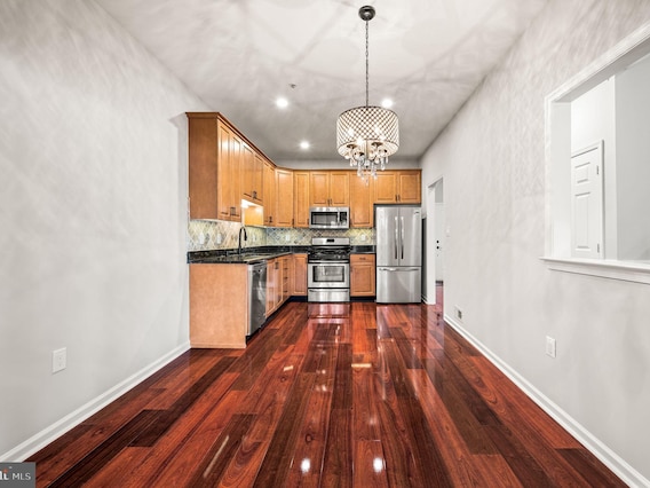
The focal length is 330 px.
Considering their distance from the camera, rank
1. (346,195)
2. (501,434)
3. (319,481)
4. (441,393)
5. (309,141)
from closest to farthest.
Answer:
(319,481)
(501,434)
(441,393)
(309,141)
(346,195)

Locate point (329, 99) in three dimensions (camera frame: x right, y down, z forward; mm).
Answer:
(41, -1566, 3584)

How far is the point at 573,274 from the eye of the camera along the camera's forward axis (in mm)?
1890

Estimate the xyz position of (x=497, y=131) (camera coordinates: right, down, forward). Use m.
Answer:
(1.49, -0.98, 2.88)

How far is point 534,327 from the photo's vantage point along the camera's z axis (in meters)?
2.28

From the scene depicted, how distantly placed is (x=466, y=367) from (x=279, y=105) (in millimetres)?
3249

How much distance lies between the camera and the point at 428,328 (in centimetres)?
405

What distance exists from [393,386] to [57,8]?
314 centimetres

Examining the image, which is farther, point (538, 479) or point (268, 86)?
point (268, 86)

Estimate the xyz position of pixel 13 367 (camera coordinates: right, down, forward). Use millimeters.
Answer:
(-1510, 595, 1592)

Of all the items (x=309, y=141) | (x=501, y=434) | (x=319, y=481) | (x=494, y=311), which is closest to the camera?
(x=319, y=481)

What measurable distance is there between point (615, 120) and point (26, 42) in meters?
4.29

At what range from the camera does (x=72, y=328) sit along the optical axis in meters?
1.93

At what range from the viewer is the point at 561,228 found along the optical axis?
2109mm

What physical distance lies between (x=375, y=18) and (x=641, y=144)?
8.19 feet

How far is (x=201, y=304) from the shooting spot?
3.32 m

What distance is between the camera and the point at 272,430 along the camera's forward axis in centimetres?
185

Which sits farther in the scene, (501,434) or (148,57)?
(148,57)

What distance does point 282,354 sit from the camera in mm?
3114

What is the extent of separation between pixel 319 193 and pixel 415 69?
3320 millimetres

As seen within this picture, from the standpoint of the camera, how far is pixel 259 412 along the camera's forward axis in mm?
2044

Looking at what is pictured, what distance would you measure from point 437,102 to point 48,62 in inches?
133

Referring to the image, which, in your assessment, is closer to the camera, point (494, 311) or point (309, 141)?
point (494, 311)
